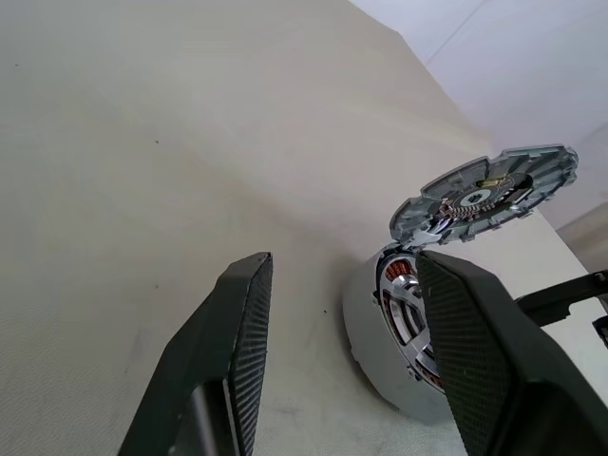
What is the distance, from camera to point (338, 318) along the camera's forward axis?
7.50 inches

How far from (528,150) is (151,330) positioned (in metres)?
0.158

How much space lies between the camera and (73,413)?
10.4 cm

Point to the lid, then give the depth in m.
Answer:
[487,192], 0.181 m

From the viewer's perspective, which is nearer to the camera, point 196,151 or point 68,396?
point 68,396

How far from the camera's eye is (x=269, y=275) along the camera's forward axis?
0.111 metres

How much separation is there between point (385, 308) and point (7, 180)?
0.518ft

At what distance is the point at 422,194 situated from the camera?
169 millimetres

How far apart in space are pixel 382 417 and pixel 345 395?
23mm

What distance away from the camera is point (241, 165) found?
214mm

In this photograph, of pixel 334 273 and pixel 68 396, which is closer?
pixel 68 396

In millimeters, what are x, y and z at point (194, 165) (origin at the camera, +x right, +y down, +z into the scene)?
(-56, -31, 190)

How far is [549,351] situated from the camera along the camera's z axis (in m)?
0.063

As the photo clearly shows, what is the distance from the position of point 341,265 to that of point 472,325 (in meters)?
0.146

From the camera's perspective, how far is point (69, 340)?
112 mm

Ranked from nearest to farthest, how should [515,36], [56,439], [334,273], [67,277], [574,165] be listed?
[56,439]
[67,277]
[574,165]
[334,273]
[515,36]

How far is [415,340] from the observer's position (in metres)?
0.173

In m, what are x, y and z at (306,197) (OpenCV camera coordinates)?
(0.001, -0.019, 0.235)
